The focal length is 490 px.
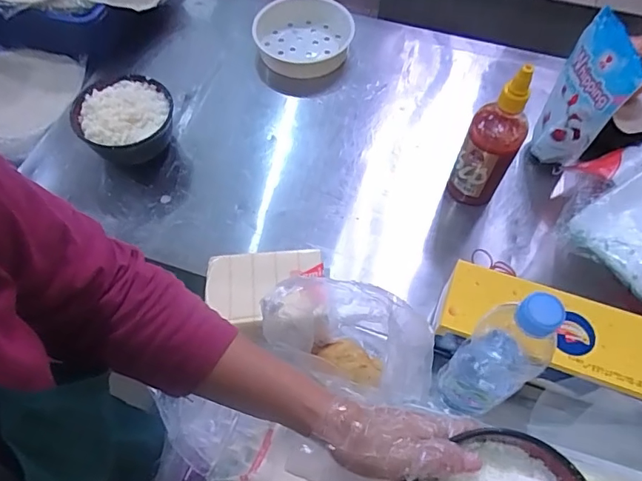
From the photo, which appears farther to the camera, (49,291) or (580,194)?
(580,194)

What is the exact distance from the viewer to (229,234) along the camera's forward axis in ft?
2.259

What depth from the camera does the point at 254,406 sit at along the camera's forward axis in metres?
0.401

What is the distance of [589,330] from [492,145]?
0.248 meters

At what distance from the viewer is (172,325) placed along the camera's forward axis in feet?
1.274

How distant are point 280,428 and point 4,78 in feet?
2.611

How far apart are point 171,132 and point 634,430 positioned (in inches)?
29.20

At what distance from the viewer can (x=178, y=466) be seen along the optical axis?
20.19 inches

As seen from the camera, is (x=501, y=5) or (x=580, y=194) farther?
(x=501, y=5)

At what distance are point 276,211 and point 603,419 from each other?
48.3 centimetres

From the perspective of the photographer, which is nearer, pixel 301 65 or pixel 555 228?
pixel 555 228

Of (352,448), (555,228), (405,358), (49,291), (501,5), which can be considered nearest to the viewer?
(49,291)

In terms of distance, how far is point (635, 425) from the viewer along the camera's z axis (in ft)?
1.782

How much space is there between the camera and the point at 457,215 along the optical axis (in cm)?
71.9

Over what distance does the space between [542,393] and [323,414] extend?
341 mm

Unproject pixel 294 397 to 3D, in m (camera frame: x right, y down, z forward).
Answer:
(-0.021, 0.124, 0.385)

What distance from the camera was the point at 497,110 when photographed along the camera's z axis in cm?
60.5

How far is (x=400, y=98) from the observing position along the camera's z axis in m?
0.842

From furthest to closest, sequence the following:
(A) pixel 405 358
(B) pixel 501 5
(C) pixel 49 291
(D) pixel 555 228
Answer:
(B) pixel 501 5, (D) pixel 555 228, (A) pixel 405 358, (C) pixel 49 291

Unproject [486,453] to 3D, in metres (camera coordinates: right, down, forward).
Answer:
(0.131, 0.170, 0.388)

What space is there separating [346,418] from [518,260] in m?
0.416

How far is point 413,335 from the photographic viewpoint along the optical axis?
0.504 m

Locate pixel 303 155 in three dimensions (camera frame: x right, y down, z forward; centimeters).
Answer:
(-2.7, -13.2, 76.6)
